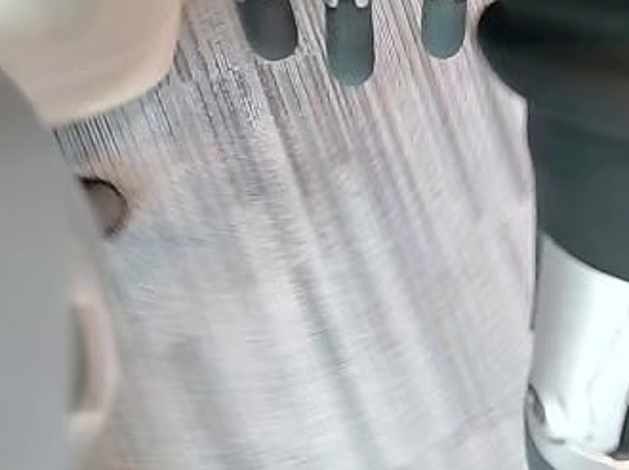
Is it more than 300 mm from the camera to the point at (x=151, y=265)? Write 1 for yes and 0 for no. 1
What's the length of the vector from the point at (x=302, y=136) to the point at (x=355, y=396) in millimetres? about 262 mm
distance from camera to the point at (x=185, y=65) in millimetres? about 546 mm
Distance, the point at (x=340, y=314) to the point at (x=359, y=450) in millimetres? about 134 mm
